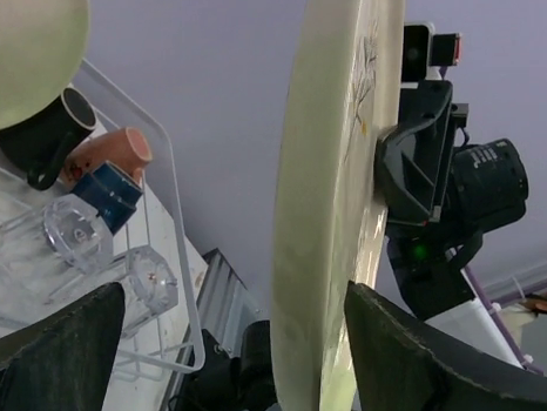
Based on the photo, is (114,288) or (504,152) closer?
(114,288)

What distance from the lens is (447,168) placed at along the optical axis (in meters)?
0.318

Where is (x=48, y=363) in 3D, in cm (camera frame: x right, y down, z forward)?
(-4.7, 3.3, 9.1)

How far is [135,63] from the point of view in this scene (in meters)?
0.684

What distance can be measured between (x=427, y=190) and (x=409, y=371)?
227 millimetres

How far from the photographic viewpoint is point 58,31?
1.261ft

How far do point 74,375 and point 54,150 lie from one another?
15.10 inches

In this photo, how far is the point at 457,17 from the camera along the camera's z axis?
24.91 inches

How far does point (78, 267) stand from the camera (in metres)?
0.328

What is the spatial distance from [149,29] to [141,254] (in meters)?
0.398

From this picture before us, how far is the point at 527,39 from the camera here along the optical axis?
0.642 m

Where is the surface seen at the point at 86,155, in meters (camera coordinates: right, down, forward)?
(-0.205, -0.054, 0.497)

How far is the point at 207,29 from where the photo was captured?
0.661 meters

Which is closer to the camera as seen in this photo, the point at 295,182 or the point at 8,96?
the point at 295,182

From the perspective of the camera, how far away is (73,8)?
37.9cm

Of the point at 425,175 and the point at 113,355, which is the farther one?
the point at 425,175

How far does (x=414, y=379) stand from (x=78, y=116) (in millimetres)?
432

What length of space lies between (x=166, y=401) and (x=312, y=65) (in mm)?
482

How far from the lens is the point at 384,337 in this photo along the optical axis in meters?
0.102

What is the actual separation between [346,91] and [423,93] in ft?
0.729

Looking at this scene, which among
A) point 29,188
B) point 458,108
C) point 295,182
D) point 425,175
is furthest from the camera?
point 29,188

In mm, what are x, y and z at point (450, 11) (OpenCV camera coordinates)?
(233, -256, 629)

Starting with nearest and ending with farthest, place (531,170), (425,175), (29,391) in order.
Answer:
(29,391), (425,175), (531,170)
